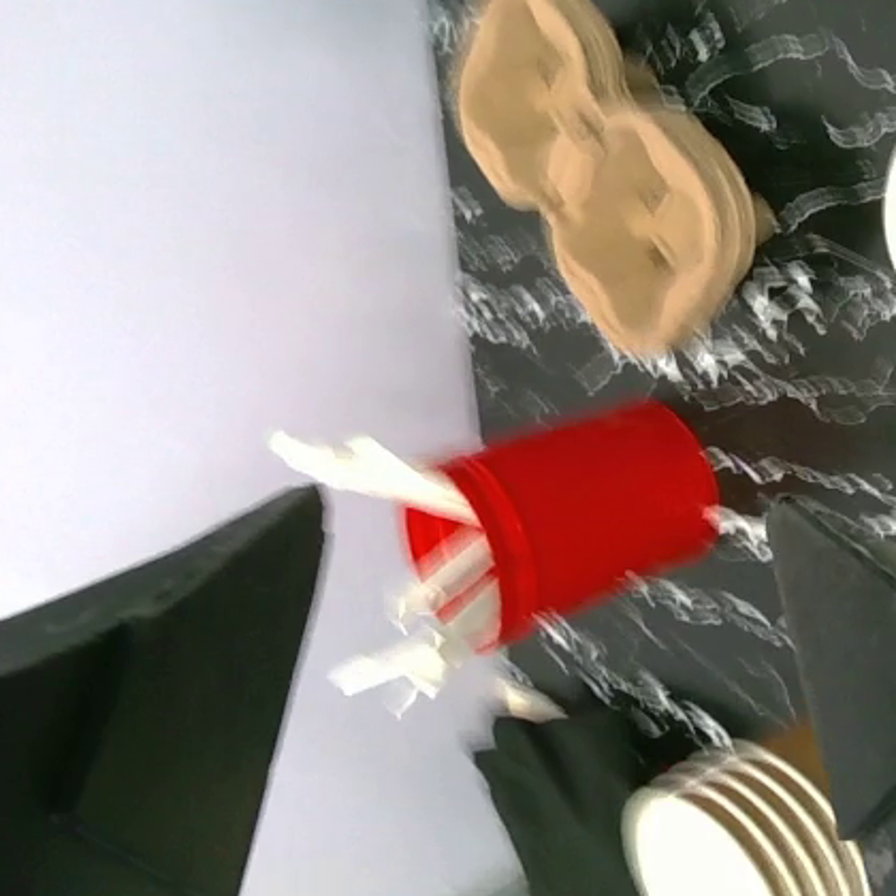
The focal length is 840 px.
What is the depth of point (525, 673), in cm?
74.2
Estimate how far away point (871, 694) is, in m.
0.10
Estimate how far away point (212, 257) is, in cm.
56.9
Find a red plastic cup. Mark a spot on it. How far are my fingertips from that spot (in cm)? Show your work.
Where the fingertips would meet: pixel (549, 512), depth ≈ 14.9 cm
Red plastic cup: pixel (592, 502), depth ≈ 44.3 cm
Forward = object depth − fingertip depth = 44.3 − 14.9 = 29.4 cm
Right of the fingertips ≈ 1.9 cm
Down from the fingertips ≈ 3.3 cm
Total distance = √(forward² + right² + down²) = √(29.4² + 1.9² + 3.3²) = 29.6 cm
